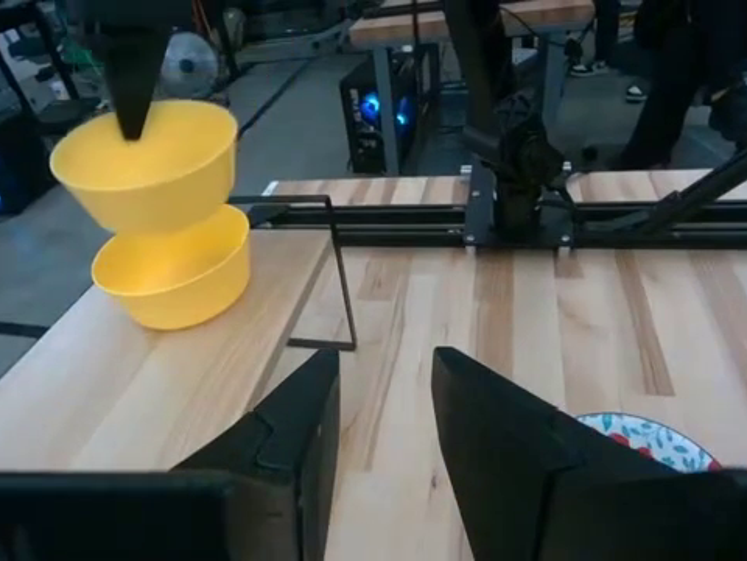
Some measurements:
1. Could you tell me how far to the left or right the floral mini bowl seen at (640, 433) is from the fingers (centimeters)? Return JSON. Positive means right.
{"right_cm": 19.6}
2. The floral mini bowl seen at (640, 433) — how far ahead of the fingertips along the approach axis (centimeters)? Return JSON.
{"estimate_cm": 19.8}
3. How much space is there between your fingertips and the plain yellow bowl seen at (176, 158) (centimeters)? Return JSON.
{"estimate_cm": 32.2}
4. Compute the up-down displacement of the floral mini bowl seen at (640, 433) from the gripper's pointing axis in the end effector's frame. (Unit: centimeters) Return JSON. Positive means up.
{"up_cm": -16.2}
